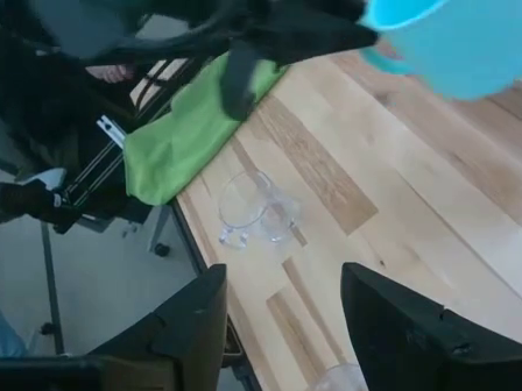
To face the blue mug head-on, the hand should translate 118 mm to the right and 70 mm up.
For alignment with the handle at pixel (227, 233), the direction of travel is left.
